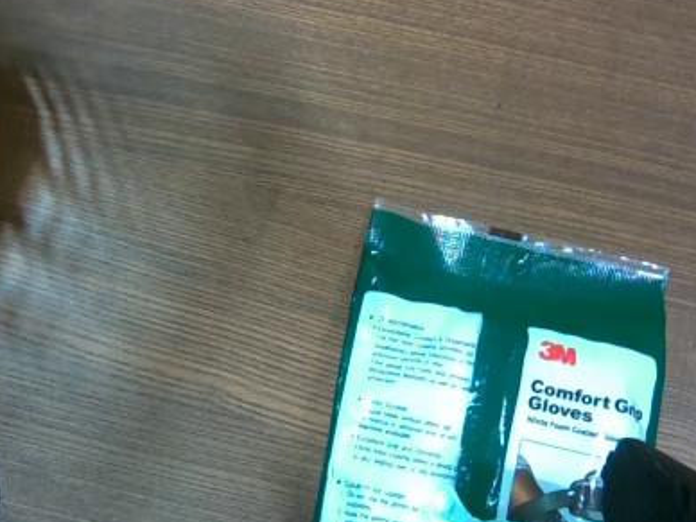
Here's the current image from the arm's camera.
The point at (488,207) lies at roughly 28.3 cm from the camera.
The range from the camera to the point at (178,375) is 24.8 cm.
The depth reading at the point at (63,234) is 25.8 cm.
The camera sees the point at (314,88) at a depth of 28.9 cm.
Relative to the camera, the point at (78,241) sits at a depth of 25.8 cm.
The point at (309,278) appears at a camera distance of 26.5 cm.
